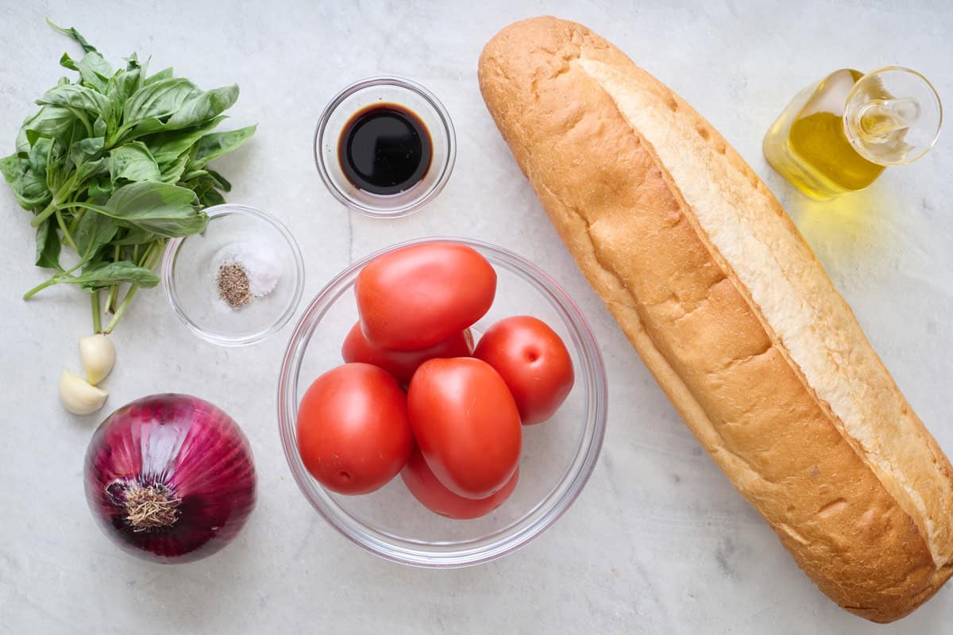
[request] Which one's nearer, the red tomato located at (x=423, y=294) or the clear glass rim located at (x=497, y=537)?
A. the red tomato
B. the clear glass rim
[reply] A.
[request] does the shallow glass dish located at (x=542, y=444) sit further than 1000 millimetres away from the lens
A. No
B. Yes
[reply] A.
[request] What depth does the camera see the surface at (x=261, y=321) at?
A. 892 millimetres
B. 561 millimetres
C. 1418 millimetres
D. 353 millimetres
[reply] B.
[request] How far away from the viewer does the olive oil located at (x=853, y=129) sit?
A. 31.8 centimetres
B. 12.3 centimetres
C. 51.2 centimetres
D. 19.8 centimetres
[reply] C.
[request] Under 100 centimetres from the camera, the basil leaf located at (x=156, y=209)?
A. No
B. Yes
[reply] B.
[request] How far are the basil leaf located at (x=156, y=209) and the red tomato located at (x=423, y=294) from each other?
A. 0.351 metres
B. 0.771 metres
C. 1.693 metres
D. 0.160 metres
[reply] D.
